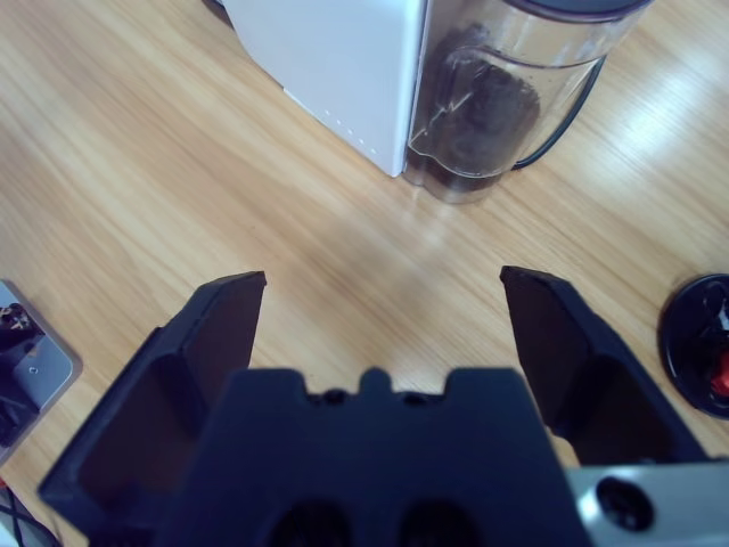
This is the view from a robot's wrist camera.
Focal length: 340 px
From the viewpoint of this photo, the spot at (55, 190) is 275 mm away.
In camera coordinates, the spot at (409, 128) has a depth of 216 mm.
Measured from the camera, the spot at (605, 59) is 293 mm away.
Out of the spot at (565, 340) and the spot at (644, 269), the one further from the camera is the spot at (644, 269).
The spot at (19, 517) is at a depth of 234 mm.
